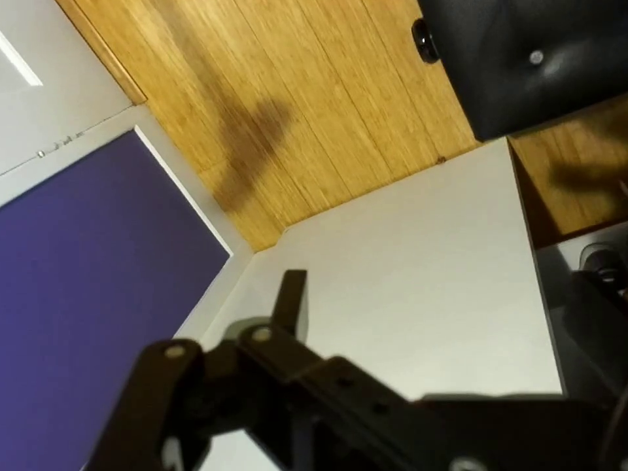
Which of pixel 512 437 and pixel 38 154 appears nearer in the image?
pixel 512 437

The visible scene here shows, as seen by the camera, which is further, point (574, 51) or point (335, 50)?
point (335, 50)

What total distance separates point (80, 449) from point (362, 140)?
933 mm

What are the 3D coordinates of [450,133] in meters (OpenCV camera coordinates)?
(0.350, -0.261, 1.210)

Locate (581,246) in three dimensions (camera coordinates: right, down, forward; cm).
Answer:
(62.5, 2.5, 108.4)

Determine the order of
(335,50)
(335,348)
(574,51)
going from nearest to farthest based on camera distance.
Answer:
(574,51) < (335,348) < (335,50)

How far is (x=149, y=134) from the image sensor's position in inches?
54.38

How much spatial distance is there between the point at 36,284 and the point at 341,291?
1.981 feet

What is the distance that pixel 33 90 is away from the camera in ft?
3.788

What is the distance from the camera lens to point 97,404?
981mm

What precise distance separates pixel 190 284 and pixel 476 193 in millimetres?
770

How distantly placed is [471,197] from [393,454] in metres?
0.994

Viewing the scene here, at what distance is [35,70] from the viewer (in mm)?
1181

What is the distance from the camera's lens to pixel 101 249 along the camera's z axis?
112.6cm

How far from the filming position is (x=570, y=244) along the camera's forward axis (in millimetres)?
1112

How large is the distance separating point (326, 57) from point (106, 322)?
0.801 metres

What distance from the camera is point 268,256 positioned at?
143.2 cm

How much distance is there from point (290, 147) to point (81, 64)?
0.580 metres

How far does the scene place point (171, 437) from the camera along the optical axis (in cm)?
8.7

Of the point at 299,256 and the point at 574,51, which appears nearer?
the point at 574,51

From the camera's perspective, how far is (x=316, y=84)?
1231 millimetres

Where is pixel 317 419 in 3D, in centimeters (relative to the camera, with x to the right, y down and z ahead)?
(0.1, 3.5, 9.1)

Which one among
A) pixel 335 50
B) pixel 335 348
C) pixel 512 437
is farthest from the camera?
pixel 335 50
